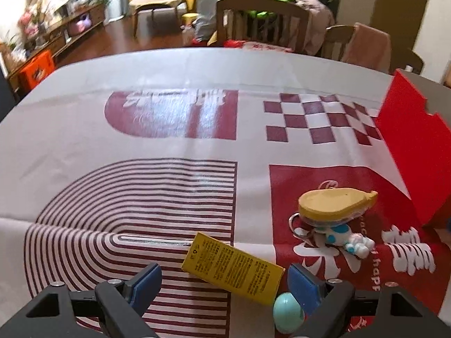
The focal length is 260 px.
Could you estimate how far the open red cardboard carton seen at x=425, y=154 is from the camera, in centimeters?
Somewhere near 23.8 centimeters.
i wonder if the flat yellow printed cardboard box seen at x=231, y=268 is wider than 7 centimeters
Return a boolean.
false
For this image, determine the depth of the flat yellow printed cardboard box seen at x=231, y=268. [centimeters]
It's roughly 18.2 centimeters from the lens.
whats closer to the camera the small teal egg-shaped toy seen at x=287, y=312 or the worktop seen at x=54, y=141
That would be the small teal egg-shaped toy.
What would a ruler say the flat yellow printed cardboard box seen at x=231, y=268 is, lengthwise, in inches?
2.8 inches, roughly.
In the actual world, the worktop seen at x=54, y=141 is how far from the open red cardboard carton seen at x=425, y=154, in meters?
0.498 meters
